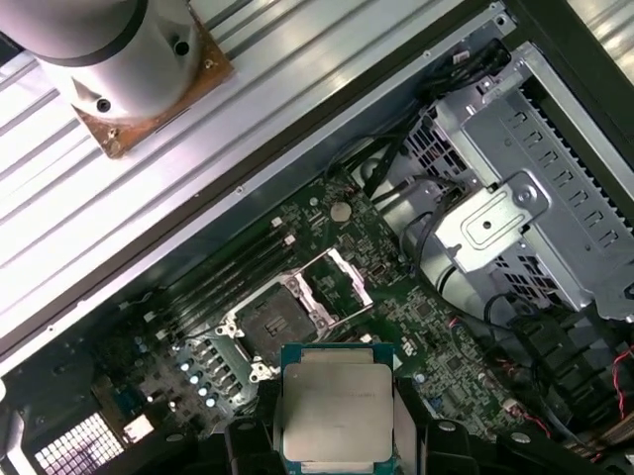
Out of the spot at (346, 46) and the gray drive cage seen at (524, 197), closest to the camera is the gray drive cage seen at (524, 197).
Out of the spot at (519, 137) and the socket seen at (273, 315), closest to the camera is the spot at (519, 137).
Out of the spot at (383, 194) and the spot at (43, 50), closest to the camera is the spot at (43, 50).
